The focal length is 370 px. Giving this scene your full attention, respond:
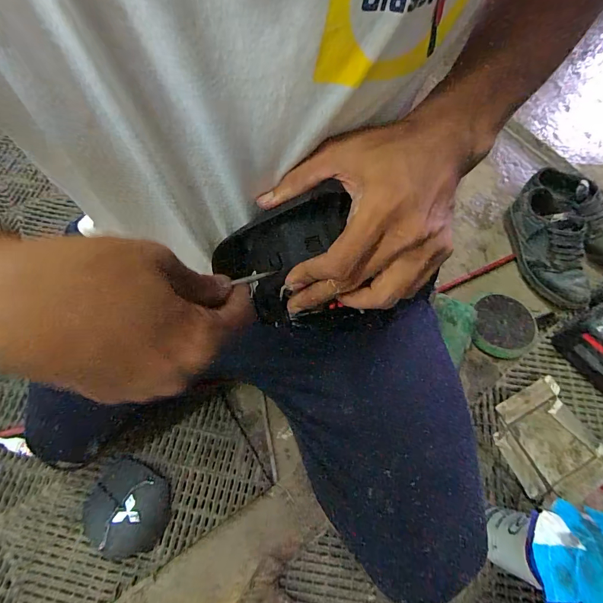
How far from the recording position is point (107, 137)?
0.220m

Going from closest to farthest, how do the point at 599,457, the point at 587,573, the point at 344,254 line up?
the point at 344,254
the point at 587,573
the point at 599,457

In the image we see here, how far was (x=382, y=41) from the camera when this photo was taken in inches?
7.40

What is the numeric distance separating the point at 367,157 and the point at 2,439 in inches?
29.68

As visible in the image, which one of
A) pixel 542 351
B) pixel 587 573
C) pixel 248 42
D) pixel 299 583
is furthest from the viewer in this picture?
pixel 542 351

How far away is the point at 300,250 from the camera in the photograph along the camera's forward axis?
27.7 cm

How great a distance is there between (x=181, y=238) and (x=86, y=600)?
0.621 metres

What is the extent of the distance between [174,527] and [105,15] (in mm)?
674

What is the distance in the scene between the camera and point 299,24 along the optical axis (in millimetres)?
175

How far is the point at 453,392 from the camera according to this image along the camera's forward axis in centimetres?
38.1

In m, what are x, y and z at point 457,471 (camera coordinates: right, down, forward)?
(0.147, 0.161, 0.355)

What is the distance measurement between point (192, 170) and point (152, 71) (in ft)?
0.219

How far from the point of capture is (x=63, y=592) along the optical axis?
561 mm

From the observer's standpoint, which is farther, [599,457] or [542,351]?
[542,351]

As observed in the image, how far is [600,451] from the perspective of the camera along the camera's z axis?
0.671 metres

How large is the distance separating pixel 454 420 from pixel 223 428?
431 mm

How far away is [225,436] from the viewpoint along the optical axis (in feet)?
2.171

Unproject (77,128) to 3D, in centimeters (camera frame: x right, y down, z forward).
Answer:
(-13.3, -10.2, 21.0)

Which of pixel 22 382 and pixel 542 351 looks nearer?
pixel 22 382

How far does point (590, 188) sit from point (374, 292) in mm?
836

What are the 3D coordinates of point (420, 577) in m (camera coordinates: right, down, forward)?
(0.101, 0.235, 0.321)

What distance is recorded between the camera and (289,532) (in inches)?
24.40
